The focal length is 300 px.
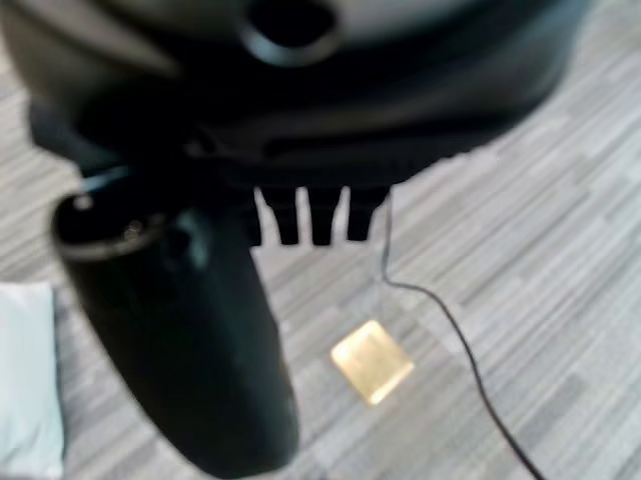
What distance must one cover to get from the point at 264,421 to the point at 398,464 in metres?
0.55

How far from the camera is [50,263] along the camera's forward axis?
0.79m

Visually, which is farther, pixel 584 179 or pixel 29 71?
pixel 584 179

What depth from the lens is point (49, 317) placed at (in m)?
0.66

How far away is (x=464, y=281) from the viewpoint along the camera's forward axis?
2.249 feet

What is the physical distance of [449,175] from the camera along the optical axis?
833 millimetres

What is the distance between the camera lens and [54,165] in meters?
1.01

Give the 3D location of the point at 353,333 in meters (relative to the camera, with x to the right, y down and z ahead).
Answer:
(0.070, 0.177, 0.637)

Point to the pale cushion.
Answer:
(26, 380)

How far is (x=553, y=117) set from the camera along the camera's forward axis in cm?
90.3

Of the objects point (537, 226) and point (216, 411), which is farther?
point (537, 226)

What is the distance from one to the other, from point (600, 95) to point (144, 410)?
4.428 ft

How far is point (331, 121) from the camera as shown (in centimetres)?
5.2

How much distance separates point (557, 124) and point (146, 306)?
3.840 ft

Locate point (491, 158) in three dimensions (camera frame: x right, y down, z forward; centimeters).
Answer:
(48.2, -25.5, 85.3)

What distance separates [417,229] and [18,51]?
0.77 m

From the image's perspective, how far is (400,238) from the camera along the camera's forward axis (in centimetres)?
74.7

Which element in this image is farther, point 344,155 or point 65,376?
point 65,376
